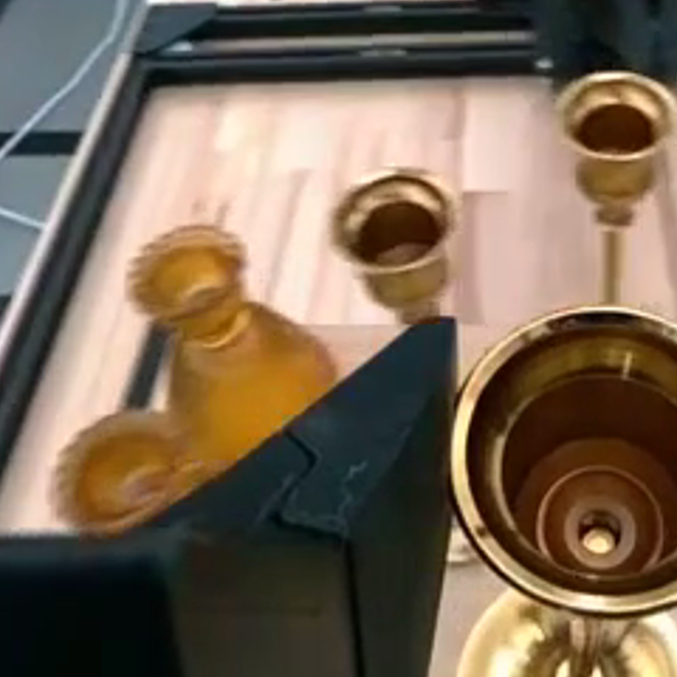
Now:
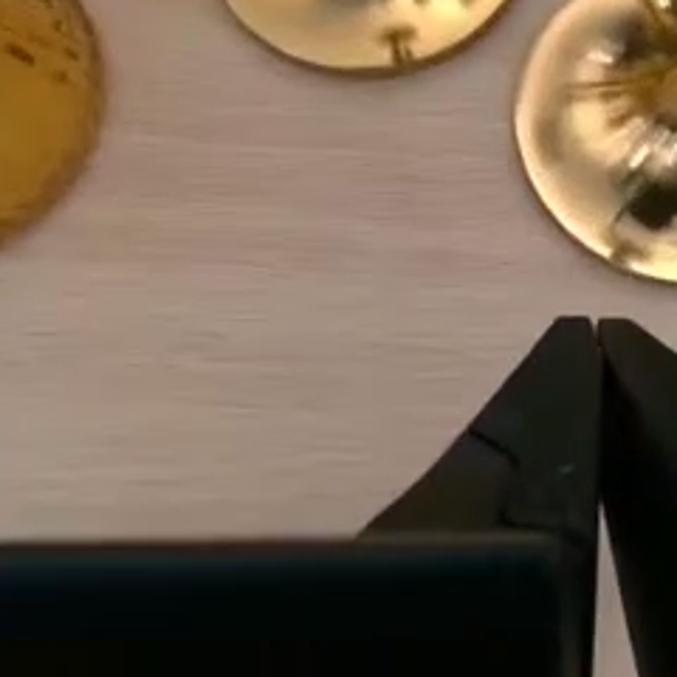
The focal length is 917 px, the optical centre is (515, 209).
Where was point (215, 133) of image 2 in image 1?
hidden
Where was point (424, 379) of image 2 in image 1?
out of view
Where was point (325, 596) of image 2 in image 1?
on the gripper
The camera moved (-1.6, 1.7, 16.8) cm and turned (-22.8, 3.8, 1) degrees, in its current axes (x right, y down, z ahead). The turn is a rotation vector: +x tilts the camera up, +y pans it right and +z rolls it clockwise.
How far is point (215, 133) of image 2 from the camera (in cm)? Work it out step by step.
Match in image 1: hidden, so can't triangulate
Depth: about 17.9 cm
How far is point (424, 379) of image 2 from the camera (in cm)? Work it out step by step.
Match in image 1: out of view, so can't triangulate
Depth: about 16.5 cm
